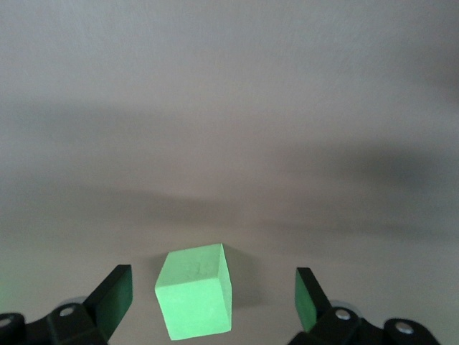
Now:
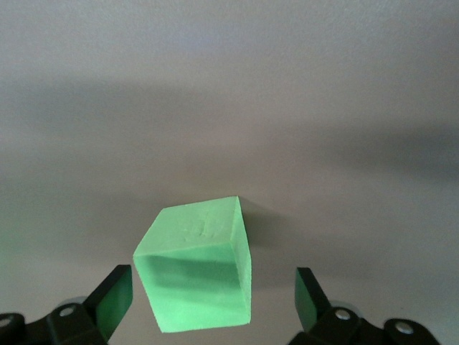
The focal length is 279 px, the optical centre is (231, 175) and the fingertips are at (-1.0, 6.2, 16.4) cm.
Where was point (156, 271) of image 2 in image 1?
[170, 298]
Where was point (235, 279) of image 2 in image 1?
[220, 302]
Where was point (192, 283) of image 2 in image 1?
[192, 306]
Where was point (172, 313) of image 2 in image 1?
[179, 327]
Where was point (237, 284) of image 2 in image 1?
[221, 305]
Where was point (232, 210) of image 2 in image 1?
[218, 254]
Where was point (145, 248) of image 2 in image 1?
[162, 282]
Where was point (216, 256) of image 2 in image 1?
[208, 287]
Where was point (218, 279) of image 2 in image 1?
[209, 303]
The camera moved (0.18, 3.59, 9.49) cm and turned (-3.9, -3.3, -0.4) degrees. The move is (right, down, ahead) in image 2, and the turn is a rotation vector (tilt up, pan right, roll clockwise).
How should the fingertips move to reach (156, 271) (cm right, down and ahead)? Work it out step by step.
Same point in image 1: (170, 298)
Lens distortion: small
Corrected for the turn = (170, 298) rotated by (3.9, 3.3, 0.4) degrees = (187, 274)
Disparity in x = 187 - 156 = 31 px
Pixels from centre = 187 - 231 = -44 px
Depth = (focal length * move right - pixels from centre * move ahead) / disparity = (279 * 0.18 - (-44) * 9.49) / 31 = (50.22 - (-417.56)) / 31 = 467.78 / 31 = 15.1 cm
Right of the camera = (x - centre x) * depth / focal length = (156 - 231) * 15.1 / 279 = -4.1 cm
Down from the camera = (y - centre y) * depth / focal length = (271 - 175) * 15.1 / 279 = 5.2 cm
From the fingertips = (right, down, depth) - fingertips = (-4.1, 5.2, 15.1) - (-1.0, 6.2, 16.4) = (-3.1, -1.0, -1.3) cm
Between the fingers? maybe
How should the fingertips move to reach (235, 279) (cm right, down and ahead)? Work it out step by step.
Same point in image 1: (220, 302)
Lens distortion: small
Corrected for the turn = (220, 302) rotated by (3.9, 3.3, 0.4) degrees = (235, 280)
Disparity in y = 280 - 279 = 1 px, too small to triangulate
Estimated depth ~ 15.5 cm
Right of the camera = (x - centre x) * depth / focal length = (235 - 231) * 15.5 / 279 = 0.2 cm
Down from the camera = (y - centre y) * depth / focal length = (279 - 175) * 15.5 / 279 = 5.8 cm
From the fingertips = (right, down, depth) - fingertips = (0.2, 5.8, 15.5) - (-1.0, 6.2, 16.4) = (1.2, -0.4, -0.9) cm
Between the fingers? yes
